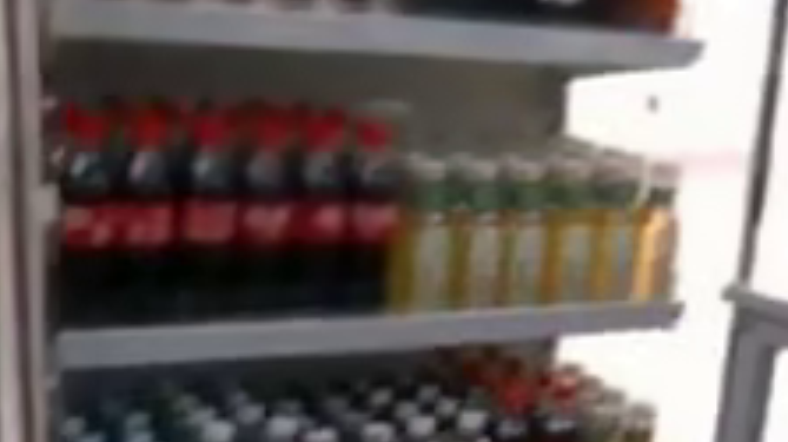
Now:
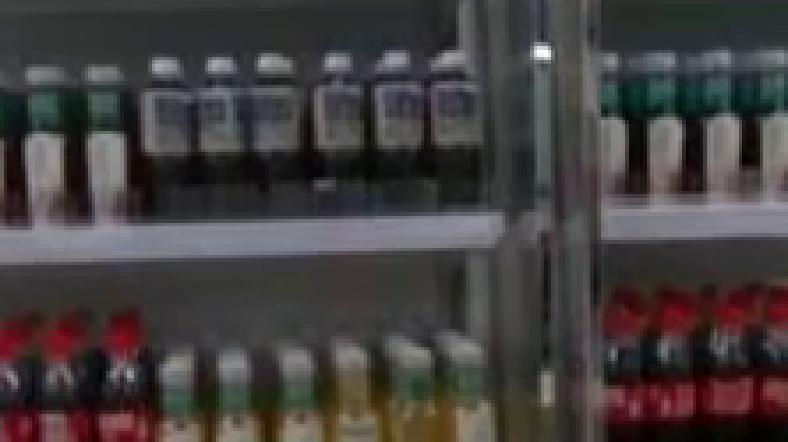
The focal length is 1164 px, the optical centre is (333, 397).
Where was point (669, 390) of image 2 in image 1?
[143, 213]
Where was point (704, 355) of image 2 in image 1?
[185, 175]
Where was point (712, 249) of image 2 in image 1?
[194, 55]
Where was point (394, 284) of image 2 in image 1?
out of view
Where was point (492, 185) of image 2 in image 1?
out of view
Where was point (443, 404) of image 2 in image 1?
out of view
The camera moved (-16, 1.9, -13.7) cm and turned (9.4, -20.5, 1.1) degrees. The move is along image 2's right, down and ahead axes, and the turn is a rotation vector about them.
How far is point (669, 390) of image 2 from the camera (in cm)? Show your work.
In image 1: (143, 213)
Lens distortion: small
With the camera's turn undone = (143, 213) rotated by (-9.4, 20.5, -1.1) degrees = (563, 407)
Disparity in x = 563 - 669 = -106 px
Pixels from centre = 563 - 333 = 230 px
Depth = (focal length * move right - pixels from centre * move ahead) / disparity = (1164 * (-16) - 230 * (-13.7)) / (-106) = (-18624 - (-3151)) / (-106) = -15473 / (-106) = 146.0 cm
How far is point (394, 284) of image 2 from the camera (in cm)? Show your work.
In image 1: out of view, so can't triangulate
Depth ≈ 168.0 cm
